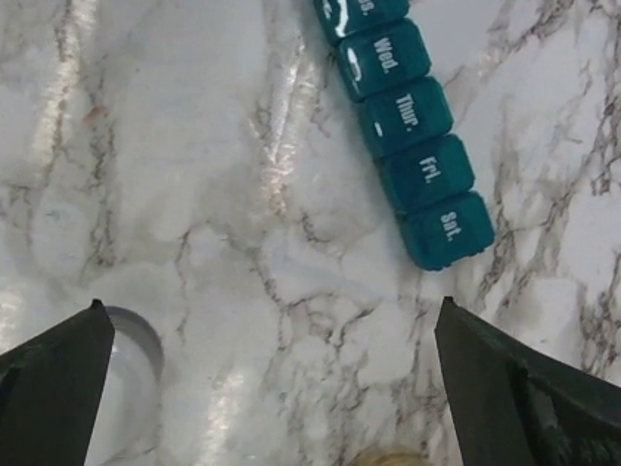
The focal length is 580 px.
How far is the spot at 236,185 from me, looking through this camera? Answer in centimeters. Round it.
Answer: 28 cm
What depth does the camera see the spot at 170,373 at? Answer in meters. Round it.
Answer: 0.27 m
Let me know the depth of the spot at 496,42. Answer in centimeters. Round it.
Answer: 31 cm
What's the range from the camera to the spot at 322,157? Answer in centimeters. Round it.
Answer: 29 cm
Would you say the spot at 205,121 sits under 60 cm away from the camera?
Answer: yes
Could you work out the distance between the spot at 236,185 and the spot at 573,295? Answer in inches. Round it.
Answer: 7 in
